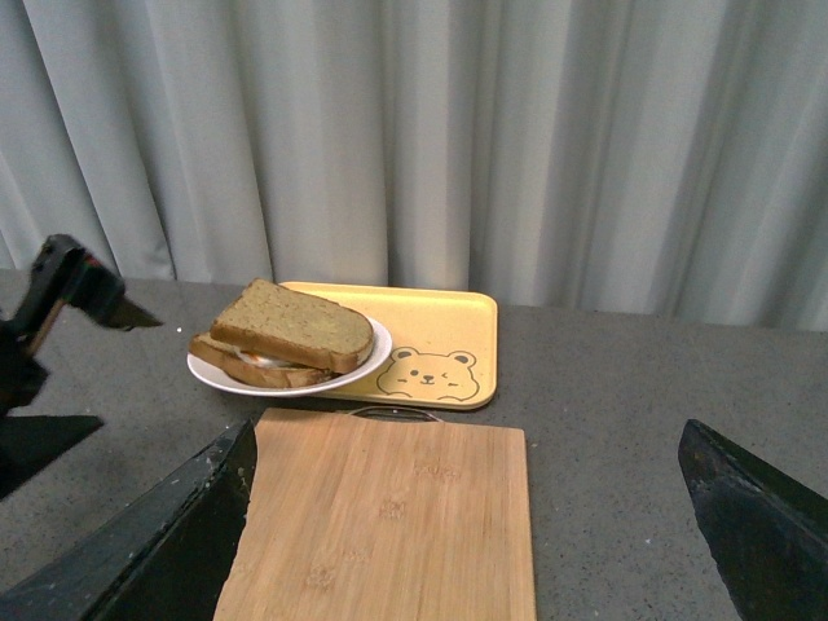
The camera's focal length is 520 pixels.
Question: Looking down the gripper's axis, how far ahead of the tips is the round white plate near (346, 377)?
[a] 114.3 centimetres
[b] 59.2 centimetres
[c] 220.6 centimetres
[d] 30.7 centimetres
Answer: d

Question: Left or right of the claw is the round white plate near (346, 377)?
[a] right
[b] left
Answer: b

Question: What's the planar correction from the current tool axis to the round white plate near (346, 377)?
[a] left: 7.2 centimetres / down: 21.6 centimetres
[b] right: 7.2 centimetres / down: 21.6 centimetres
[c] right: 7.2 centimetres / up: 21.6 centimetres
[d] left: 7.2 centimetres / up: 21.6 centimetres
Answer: a

